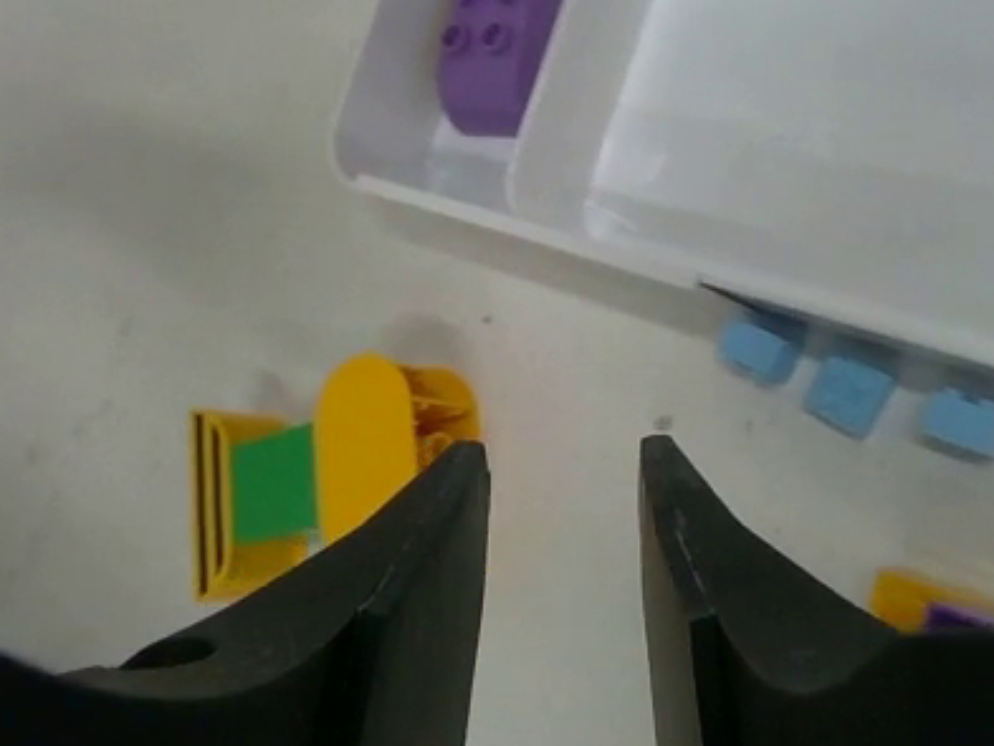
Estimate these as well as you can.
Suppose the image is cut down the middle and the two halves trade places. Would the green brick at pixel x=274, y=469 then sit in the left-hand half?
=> no
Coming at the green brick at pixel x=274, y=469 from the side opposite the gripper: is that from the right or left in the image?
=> left
